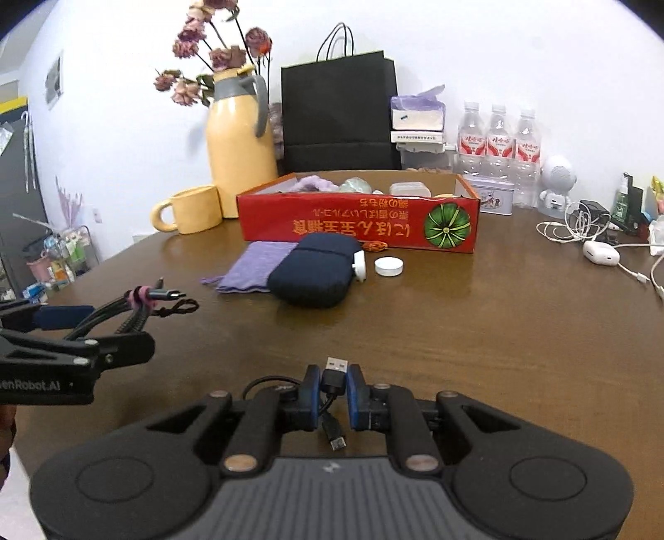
1. Where along the depth axis is the surface at (497, 431), counting from the camera (mm)?
69
2. Where along the depth axis is the surface at (352, 383), counting from the camera (mm)?
114
3. Where along the depth axis is the surface at (286, 207), counting from the camera (mm)?
387
4. Where along the depth axis is the surface at (594, 298), counting from the camera (mm)?
248
5. Where along the depth axis is the surface at (314, 153), counting from the camera (mm)?
618
